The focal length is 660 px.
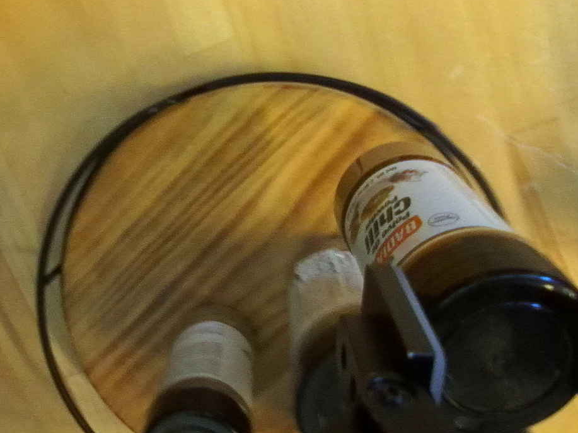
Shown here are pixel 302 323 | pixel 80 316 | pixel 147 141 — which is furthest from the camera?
pixel 80 316

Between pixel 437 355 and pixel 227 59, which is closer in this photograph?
pixel 437 355

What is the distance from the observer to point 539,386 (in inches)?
6.04

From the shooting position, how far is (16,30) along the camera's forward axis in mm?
338

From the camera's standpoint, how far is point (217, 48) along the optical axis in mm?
343

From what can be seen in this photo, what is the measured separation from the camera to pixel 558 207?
0.369m

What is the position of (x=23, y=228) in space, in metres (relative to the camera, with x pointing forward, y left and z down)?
(0.363, 0.150, 0.007)

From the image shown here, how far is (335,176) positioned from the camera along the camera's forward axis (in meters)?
0.334

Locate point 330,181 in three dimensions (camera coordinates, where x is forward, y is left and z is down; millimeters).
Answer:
(335, -20, -17)

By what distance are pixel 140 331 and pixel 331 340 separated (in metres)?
0.150

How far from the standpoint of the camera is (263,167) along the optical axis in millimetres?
332

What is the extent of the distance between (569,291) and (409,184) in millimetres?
68

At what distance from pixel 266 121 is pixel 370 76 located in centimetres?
6.2

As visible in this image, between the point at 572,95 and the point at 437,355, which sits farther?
the point at 572,95

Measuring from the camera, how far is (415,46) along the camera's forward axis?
1.136 feet

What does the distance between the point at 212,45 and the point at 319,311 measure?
0.513 feet

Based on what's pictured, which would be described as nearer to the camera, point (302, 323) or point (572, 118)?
point (302, 323)

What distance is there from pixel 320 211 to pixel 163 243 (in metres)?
0.082

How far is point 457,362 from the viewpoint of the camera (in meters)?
0.151

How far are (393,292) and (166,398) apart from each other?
13.6 cm

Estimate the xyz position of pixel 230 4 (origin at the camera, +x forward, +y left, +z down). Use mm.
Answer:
(338, 30, -106)

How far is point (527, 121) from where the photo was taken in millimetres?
357

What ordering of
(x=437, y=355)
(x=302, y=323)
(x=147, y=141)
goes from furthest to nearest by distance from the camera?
(x=147, y=141) > (x=302, y=323) > (x=437, y=355)
